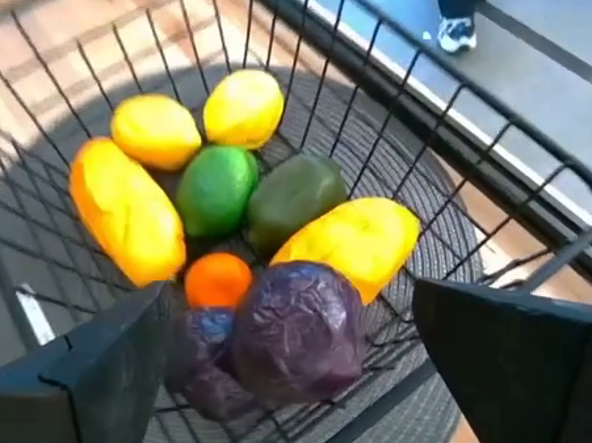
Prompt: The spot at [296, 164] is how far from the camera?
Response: Looks like 28 cm.

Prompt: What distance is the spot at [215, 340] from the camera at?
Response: 21 cm or so.

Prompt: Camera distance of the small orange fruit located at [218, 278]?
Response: About 26 cm from the camera.

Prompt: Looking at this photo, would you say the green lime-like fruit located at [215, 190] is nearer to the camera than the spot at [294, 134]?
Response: Yes.

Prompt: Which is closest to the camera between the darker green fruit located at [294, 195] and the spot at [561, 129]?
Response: Closer: the darker green fruit located at [294, 195]

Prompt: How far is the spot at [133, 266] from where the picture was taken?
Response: Somewhere near 26 cm.

